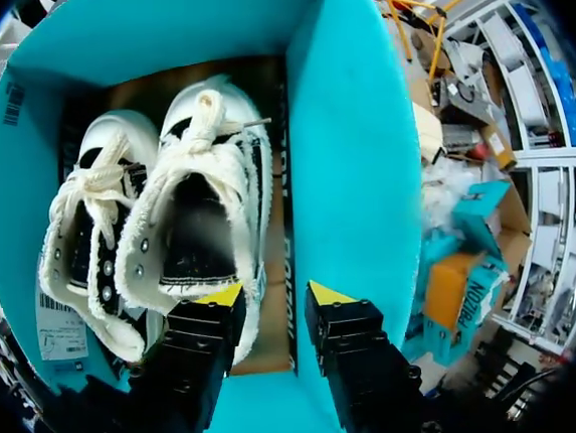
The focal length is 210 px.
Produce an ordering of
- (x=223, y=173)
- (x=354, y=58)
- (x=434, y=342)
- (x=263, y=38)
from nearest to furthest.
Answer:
(x=354, y=58), (x=223, y=173), (x=263, y=38), (x=434, y=342)

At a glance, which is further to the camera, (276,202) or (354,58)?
(276,202)

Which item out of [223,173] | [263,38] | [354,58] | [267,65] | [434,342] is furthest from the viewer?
[434,342]

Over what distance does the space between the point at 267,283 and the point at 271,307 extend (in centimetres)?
3.0

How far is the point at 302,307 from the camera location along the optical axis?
0.19 metres

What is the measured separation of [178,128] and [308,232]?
0.12 m

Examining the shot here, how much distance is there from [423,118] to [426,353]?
1.61m

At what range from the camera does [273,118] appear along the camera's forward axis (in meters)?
0.19

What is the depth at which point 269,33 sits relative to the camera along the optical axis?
14.3 cm

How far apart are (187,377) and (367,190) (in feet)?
0.34

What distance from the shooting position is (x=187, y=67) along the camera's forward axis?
0.17 m

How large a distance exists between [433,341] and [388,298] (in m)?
1.43

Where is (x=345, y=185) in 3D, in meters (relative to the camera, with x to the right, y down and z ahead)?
(0.031, -0.016, 0.109)

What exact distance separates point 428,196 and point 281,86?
112.3cm

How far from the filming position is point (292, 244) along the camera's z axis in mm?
197

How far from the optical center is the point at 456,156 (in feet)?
3.18

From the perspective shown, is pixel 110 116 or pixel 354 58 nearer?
pixel 354 58

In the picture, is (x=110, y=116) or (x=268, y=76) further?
(x=268, y=76)

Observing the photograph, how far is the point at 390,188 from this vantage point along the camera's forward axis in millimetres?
80

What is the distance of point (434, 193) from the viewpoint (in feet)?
3.21

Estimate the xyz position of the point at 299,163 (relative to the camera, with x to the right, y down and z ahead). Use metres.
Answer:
(0.009, -0.042, 0.165)

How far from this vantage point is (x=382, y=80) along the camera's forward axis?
0.07 metres

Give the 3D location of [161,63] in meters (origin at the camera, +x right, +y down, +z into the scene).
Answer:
(-0.135, -0.163, 0.154)
